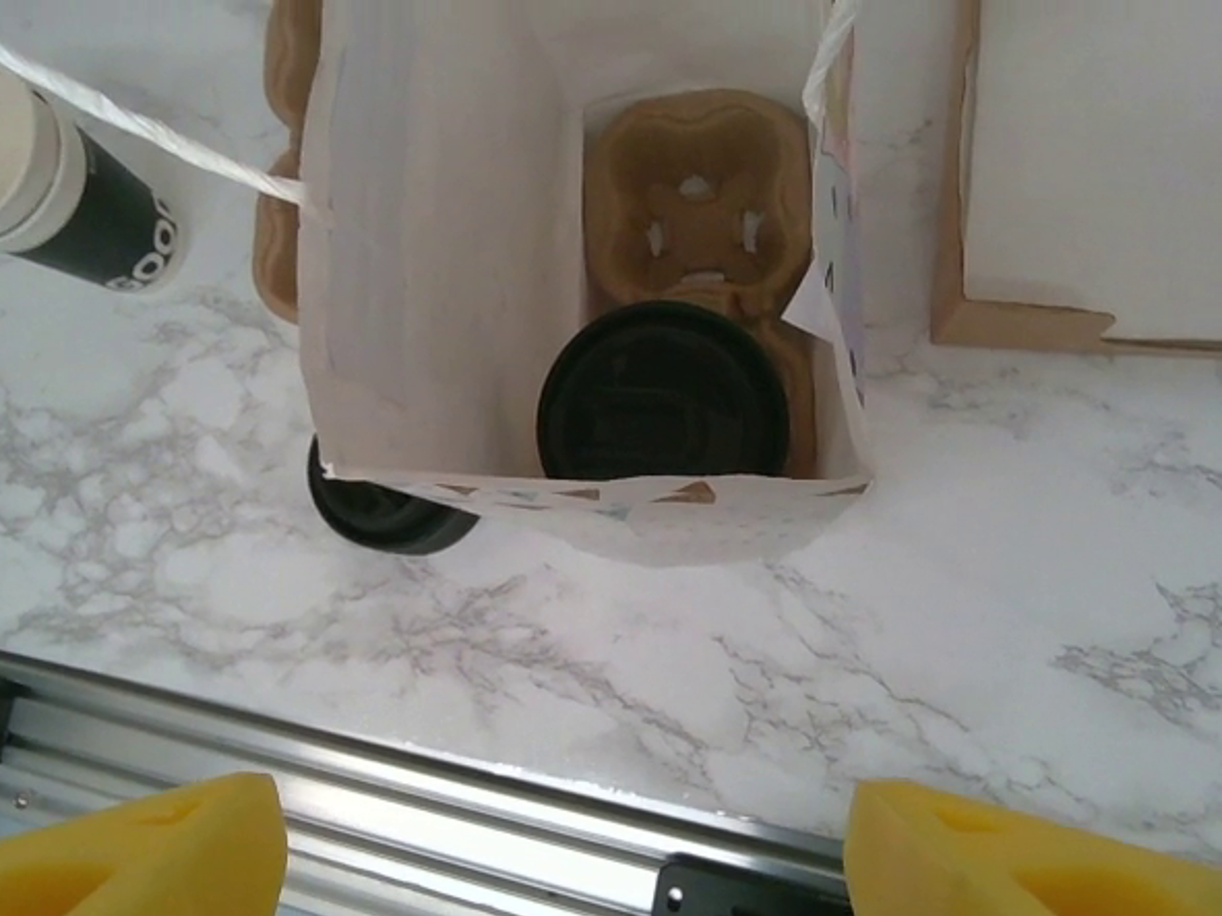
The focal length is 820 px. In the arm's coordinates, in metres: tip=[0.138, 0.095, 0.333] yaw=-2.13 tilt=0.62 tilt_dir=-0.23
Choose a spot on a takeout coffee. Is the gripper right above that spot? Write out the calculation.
Takeout coffee: pixel (664, 420)
Going straight down, the gripper lands at: (716, 671)
Offset right in the image ~ -0.007 m
Offset up in the image ~ 0.091 m
Image right, in the arm's axes = (cos(yaw), sin(yaw)) = (cos(-2.13), sin(-2.13)) = (-0.531, -0.848)
Image up, in the arm's axes = (-sin(yaw), cos(yaw)) = (0.848, -0.531)
Move = offset right * image right + offset up * image up = -0.007 * (-0.531, -0.848) + 0.091 * (0.848, -0.531) = (0.081, -0.042) m
New position = tip + move = (0.138, 0.095) + (0.081, -0.042) = (0.219, 0.053) m
Distance to move = sqrt(0.081**2 + (-0.042)**2) = 0.091 m
Lined up (within 0.02 m)? 0.091 >= 0.02, so no
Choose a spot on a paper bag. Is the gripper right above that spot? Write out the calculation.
Paper bag: pixel (426, 228)
Going straight down, the gripper lands at: (716, 671)
Offset right in the image ~ -0.070 m
Offset up in the image ~ 0.139 m
Image right, in the arm's axes = (cos(yaw), sin(yaw)) = (cos(-2.13), sin(-2.13)) = (-0.531, -0.848)
Image up, in the arm's axes = (-sin(yaw), cos(yaw)) = (0.848, -0.531)
Move = offset right * image right + offset up * image up = -0.070 * (-0.531, -0.848) + 0.139 * (0.848, -0.531) = (0.155, -0.014) m
New position = tip + move = (0.138, 0.095) + (0.155, -0.014) = (0.293, 0.081) m
Distance to move = sqrt(0.155**2 + (-0.014)**2) = 0.156 m
Lined up (within 0.02 m)? 0.156 >= 0.02, so no
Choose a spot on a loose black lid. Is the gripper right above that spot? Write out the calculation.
Loose black lid: pixel (385, 513)
Going straight down, the gripper lands at: (716, 671)
Offset right in the image ~ -0.157 m
Offset up in the image ~ 0.077 m
Image right, in the arm's axes = (cos(yaw), sin(yaw)) = (cos(-2.13), sin(-2.13)) = (-0.531, -0.848)
Image up, in the arm's axes = (-sin(yaw), cos(yaw)) = (0.848, -0.531)
Move = offset right * image right + offset up * image up = -0.157 * (-0.531, -0.848) + 0.077 * (0.848, -0.531) = (0.149, 0.092) m
New position = tip + move = (0.138, 0.095) + (0.149, 0.092) = (0.287, 0.187) m
Distance to move = sqrt(0.149**2 + 0.092**2) = 0.175 m
Lined up (within 0.02 m)? 0.175 >= 0.02, so no
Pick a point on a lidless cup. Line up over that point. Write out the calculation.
Lidless cup: pixel (23, 176)
Going straight down, the gripper lands at: (716, 671)
Offset right in the image ~ -0.313 m
Offset up in the image ~ 0.234 m
Image right, in the arm's axes = (cos(yaw), sin(yaw)) = (cos(-2.13), sin(-2.13)) = (-0.531, -0.848)
Image up, in the arm's axes = (-sin(yaw), cos(yaw)) = (0.848, -0.531)
Move = offset right * image right + offset up * image up = -0.313 * (-0.531, -0.848) + 0.234 * (0.848, -0.531) = (0.365, 0.141) m
New position = tip + move = (0.138, 0.095) + (0.365, 0.141) = (0.503, 0.236) m
Distance to move = sqrt(0.365**2 + 0.141**2) = 0.391 m
Already lined up (within 0.02 m)? 0.391 >= 0.02, so no
